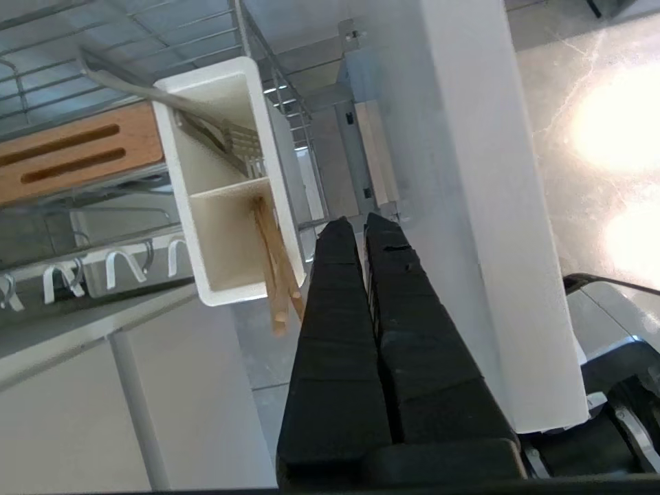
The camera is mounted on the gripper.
How much more depth does the spot at (99, 345) have than the spot at (14, 193)?
Options: 0.180 m | 0.124 m
0.124 m
Measure the straight-line distance from the spot at (612, 91) to the spot at (14, 193).
Options: 1.734 m | 6.564 m | 0.892 m | 3.374 m
0.892 m
Give the depth of the spot at (612, 91) relative to the camera.
Options: 0.786 m | 3.172 m | 1.579 m
0.786 m
Say which is nearer to the lens: the spot at (571, 234) or the spot at (1, 443).
Options: the spot at (571, 234) | the spot at (1, 443)
the spot at (1, 443)
